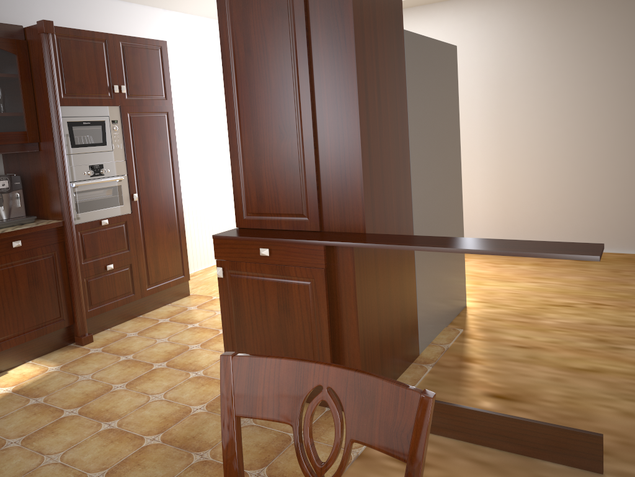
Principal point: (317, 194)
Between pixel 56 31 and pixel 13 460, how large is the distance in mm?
2453

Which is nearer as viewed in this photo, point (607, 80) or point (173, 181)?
point (173, 181)

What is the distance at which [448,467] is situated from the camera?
2.04 meters

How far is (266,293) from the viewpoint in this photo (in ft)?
8.36

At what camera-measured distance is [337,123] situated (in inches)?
96.4

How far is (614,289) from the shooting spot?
3921 millimetres

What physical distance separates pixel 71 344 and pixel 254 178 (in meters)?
1.86

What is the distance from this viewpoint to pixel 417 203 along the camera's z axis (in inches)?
118

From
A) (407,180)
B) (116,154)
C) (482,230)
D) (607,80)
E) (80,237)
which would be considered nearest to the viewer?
(407,180)

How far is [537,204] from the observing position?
17.2ft

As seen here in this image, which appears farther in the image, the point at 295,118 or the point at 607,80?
the point at 607,80

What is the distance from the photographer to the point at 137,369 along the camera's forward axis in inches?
122

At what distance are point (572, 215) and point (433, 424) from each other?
11.5ft

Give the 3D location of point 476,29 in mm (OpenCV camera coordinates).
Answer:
(1543, -1598, 5317)

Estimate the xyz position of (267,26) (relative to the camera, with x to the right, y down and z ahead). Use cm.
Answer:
(-23, -78, 254)

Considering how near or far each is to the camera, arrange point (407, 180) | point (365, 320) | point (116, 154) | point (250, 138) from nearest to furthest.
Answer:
point (365, 320), point (250, 138), point (407, 180), point (116, 154)

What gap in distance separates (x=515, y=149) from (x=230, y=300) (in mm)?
3622

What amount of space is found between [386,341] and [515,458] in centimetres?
76

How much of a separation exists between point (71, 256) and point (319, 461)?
3114 mm

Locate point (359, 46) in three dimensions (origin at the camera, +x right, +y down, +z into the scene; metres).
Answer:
(0.19, -0.64, 2.39)

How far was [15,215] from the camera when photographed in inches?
135

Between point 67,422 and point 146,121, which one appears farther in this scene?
point 146,121

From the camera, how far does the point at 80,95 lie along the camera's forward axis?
3600mm
